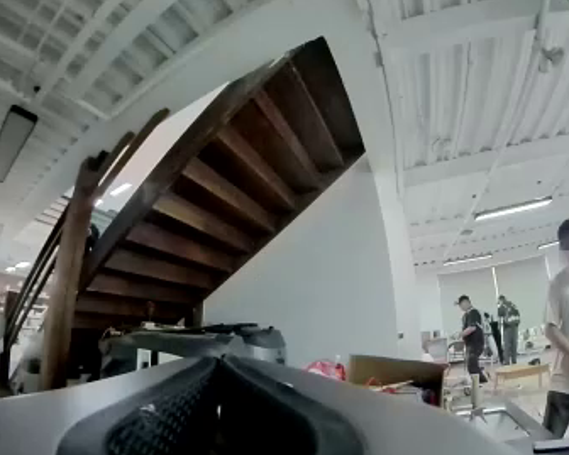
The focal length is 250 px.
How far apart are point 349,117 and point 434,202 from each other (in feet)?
7.69

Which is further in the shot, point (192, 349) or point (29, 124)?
point (29, 124)

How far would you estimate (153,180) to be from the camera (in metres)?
1.42

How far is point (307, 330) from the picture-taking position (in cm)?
218.4

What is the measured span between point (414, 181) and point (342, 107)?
1.46m

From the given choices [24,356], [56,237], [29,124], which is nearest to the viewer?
[29,124]

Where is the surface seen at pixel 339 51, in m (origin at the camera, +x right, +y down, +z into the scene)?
(0.341, -0.955, 1.281)

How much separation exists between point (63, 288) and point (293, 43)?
2184mm

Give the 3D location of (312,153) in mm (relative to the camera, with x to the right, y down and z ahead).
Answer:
(248, -625, 2168)

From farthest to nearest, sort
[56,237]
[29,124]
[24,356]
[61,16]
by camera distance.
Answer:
[56,237] > [24,356] > [29,124] > [61,16]

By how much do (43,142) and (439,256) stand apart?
6.39 metres

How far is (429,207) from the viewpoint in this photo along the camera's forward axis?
3787 millimetres

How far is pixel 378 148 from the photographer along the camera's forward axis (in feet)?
7.03

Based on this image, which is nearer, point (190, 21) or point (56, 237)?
point (190, 21)

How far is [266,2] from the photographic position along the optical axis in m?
0.99

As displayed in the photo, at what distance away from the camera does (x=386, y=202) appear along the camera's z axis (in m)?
2.52

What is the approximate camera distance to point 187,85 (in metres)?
1.34

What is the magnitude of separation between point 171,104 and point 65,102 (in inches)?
40.36

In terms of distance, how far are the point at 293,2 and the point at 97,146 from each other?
182.0 centimetres

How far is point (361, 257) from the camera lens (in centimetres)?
222.2

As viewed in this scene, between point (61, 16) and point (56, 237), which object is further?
point (56, 237)

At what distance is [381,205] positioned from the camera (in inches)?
90.59

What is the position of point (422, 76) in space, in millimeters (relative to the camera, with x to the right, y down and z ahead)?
(1084, -1104, 1749)
